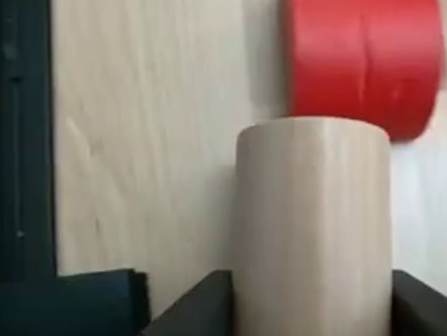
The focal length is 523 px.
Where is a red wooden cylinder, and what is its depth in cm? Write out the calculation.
Position in the image: (362, 51)
Opposite edges: (285, 58), (443, 54)
Size in pixels = sqrt((443 - 285)^2 + (58 - 54)^2) = 158 px
Actual size ≈ 3.1 cm
Distance = focal length * actual size / size in pixels = 523 * 3.1 / 158 = 10.3 cm
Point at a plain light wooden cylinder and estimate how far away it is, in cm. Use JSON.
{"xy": [314, 295], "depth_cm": 8.4}
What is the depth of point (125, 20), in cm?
11.8
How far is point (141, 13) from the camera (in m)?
0.119
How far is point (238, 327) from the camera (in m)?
0.091
